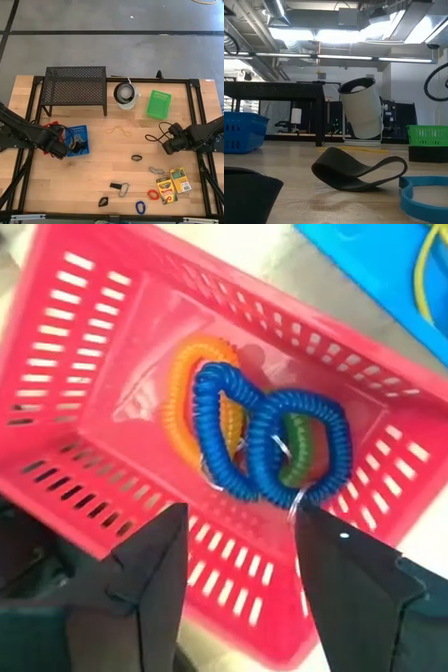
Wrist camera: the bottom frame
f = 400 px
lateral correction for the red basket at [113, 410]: left
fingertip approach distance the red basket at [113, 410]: 10 cm
